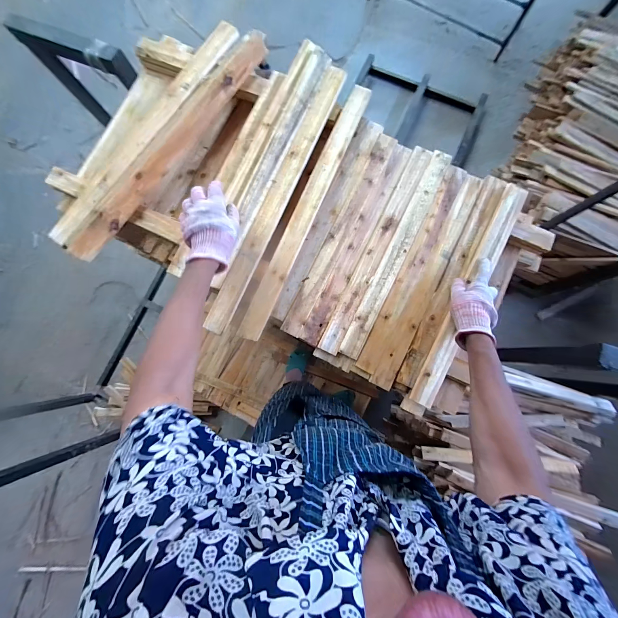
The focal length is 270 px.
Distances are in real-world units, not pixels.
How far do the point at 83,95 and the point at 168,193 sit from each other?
37.21 inches

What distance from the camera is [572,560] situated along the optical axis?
245 mm

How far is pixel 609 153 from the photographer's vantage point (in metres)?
1.509

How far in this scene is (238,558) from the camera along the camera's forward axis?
18.3 centimetres

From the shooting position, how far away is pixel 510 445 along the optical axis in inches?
14.32

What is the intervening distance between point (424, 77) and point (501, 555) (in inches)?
111.16

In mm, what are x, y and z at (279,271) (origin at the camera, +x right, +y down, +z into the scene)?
(-58, -74, 528)

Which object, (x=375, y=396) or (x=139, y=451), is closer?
(x=139, y=451)

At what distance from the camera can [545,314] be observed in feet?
5.627

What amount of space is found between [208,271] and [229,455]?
268 mm

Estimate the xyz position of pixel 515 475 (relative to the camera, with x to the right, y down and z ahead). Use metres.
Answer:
(0.266, 0.215, 0.346)

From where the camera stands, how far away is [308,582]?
16.4 cm

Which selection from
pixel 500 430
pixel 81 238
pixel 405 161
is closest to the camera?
pixel 500 430

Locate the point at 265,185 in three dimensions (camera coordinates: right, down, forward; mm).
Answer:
(-89, -252, 550)

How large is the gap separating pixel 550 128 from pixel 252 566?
2.313 m

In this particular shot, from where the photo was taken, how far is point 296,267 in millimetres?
575

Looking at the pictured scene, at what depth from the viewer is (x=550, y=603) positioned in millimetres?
206

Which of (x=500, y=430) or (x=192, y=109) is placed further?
(x=192, y=109)

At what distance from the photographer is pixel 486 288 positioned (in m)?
0.498

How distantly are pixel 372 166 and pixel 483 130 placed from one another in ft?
7.474

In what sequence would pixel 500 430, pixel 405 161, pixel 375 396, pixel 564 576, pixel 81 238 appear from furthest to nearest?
pixel 375 396, pixel 405 161, pixel 81 238, pixel 500 430, pixel 564 576

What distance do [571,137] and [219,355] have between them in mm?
2404

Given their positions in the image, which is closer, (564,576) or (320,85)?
(564,576)
